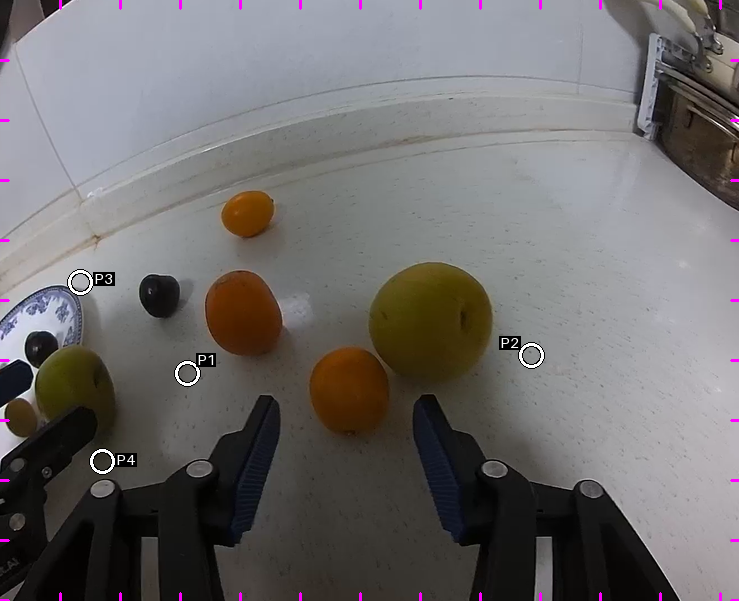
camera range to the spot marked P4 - 123 millimeters
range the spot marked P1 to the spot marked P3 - 188 millimeters
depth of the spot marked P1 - 159 millimeters
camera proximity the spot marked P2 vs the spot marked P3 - the spot marked P2
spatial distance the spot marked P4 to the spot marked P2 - 223 millimeters
